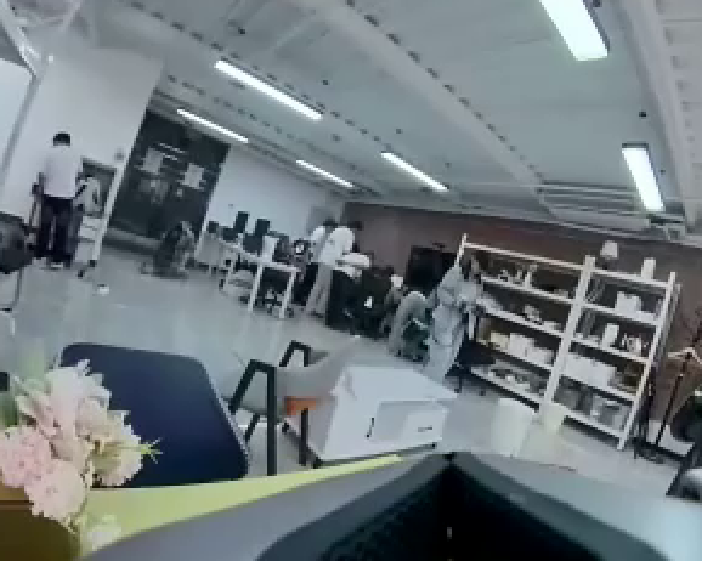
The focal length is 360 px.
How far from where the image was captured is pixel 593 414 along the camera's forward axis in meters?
3.214

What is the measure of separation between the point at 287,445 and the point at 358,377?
56.1 cm

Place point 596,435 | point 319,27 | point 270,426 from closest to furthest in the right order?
point 270,426 < point 319,27 < point 596,435

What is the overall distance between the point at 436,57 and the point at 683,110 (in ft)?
6.436

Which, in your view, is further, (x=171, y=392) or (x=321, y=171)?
(x=321, y=171)

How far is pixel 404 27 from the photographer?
240.7cm

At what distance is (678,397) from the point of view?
107.89 inches

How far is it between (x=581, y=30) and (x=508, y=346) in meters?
3.689

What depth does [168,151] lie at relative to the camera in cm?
541.7

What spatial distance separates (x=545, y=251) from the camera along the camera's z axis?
4.227 meters

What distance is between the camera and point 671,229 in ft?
9.860

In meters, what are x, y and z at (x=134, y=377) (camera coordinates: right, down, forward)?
(-0.418, 0.182, 0.674)

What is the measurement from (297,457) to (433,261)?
380.3cm

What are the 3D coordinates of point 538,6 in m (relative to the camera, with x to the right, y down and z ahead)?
(1.019, -1.648, 1.659)

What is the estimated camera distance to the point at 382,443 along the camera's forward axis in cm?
203.8

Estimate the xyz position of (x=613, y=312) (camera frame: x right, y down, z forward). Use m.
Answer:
(2.779, 0.358, 3.267)

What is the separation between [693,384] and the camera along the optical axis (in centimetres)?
266.0

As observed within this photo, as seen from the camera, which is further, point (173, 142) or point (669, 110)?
point (173, 142)

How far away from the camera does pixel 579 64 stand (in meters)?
1.962

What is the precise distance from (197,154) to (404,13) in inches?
169.20

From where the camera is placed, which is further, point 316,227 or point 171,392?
point 316,227

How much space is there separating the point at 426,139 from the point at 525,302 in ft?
7.989

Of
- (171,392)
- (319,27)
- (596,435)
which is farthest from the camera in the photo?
(596,435)
